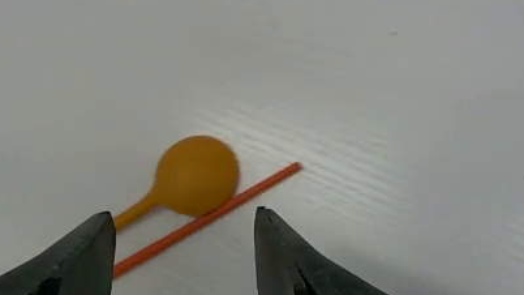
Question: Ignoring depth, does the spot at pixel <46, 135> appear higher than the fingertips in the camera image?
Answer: yes

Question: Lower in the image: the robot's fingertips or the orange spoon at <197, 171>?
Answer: the robot's fingertips

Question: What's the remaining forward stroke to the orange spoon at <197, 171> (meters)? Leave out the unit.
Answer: 0.079

